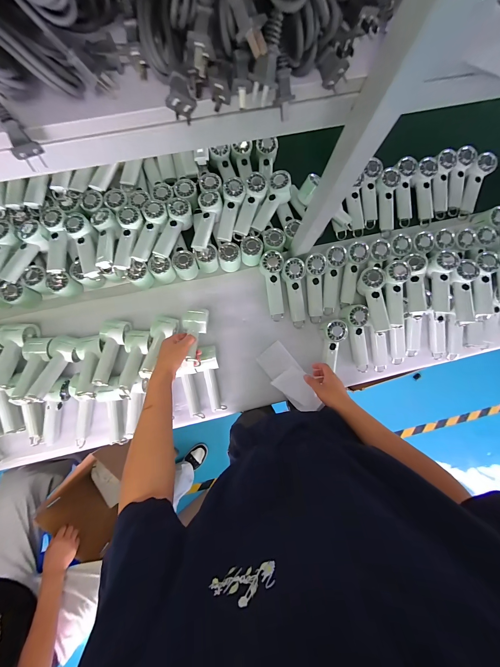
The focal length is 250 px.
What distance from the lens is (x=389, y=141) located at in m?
0.70

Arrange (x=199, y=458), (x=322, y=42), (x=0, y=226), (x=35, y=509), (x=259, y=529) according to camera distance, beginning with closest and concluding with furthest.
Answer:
(x=322, y=42), (x=259, y=529), (x=0, y=226), (x=35, y=509), (x=199, y=458)

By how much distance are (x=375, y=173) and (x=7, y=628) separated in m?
1.63

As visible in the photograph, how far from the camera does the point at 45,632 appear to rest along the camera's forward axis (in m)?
0.69

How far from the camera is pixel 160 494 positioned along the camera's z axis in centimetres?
38.2

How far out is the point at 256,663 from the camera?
0.651ft

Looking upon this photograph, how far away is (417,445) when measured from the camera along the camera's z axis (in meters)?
1.44

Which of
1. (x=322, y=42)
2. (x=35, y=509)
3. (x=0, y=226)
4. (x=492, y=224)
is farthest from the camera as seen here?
(x=35, y=509)

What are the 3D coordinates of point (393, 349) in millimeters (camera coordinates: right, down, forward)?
(425, 46, 740)

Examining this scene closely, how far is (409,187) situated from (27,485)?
159.3 centimetres

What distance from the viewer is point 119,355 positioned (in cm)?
66.9

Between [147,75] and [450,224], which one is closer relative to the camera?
[147,75]

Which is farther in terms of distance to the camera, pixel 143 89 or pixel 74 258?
pixel 74 258

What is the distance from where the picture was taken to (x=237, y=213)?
0.71m

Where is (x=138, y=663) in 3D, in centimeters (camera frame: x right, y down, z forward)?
(-8.9, 26.2, 19.8)

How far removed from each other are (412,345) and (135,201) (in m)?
0.90

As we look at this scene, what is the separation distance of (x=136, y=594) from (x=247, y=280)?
63.2cm

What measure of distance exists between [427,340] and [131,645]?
86.4 cm

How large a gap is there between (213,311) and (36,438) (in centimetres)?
55.8

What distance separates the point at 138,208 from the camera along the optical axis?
67.6 cm

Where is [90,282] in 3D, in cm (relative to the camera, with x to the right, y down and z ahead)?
(-44.8, -14.4, 70.2)

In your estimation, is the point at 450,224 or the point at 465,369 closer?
the point at 450,224

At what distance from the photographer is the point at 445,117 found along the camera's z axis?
678 millimetres
